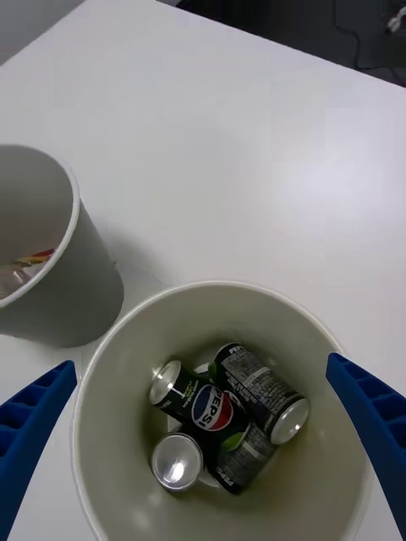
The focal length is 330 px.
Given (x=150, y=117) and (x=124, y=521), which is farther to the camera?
(x=150, y=117)

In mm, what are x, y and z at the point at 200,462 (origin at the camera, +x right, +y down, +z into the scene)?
(1, 186, 323)

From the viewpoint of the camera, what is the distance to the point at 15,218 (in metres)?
0.45

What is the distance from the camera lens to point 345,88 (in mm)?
694

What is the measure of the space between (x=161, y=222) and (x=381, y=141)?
439 mm

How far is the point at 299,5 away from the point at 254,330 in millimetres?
2873

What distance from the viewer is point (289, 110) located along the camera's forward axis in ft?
2.22

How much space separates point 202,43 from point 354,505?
934 millimetres

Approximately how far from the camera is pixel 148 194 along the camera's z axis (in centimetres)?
60.3

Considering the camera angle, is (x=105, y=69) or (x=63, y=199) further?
(x=105, y=69)

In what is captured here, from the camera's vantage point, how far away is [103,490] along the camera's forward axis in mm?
234

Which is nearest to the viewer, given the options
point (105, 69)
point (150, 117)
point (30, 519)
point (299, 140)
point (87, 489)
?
point (87, 489)

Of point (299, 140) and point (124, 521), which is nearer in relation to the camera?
point (124, 521)

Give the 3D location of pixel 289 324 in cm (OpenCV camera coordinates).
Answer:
(7.6, 4.3, 27.9)

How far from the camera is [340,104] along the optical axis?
0.67 meters

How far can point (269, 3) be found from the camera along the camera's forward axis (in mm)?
2366

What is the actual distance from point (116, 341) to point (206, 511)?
18.7cm

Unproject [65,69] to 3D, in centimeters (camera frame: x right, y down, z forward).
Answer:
(-32.8, -49.9, 80.5)

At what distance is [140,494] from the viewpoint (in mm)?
275

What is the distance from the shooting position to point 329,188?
22.71 inches

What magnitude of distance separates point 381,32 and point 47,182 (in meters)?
2.60

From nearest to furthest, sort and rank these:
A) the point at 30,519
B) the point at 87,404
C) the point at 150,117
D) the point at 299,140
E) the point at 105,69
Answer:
1. the point at 87,404
2. the point at 30,519
3. the point at 299,140
4. the point at 150,117
5. the point at 105,69

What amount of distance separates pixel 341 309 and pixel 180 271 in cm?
24.7
